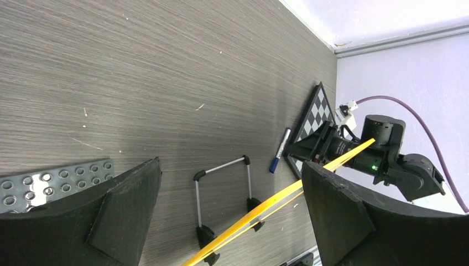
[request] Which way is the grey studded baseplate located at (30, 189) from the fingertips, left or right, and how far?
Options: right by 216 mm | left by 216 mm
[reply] left by 216 mm
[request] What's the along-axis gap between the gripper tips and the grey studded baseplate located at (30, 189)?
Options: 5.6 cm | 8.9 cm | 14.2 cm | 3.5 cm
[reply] 3.5 cm
